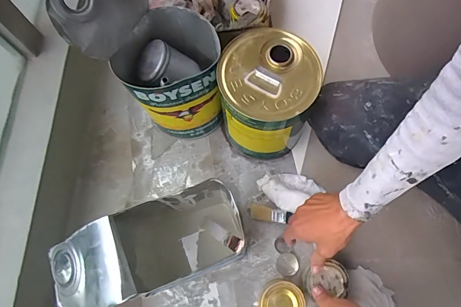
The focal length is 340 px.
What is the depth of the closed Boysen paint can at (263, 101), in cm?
61.1
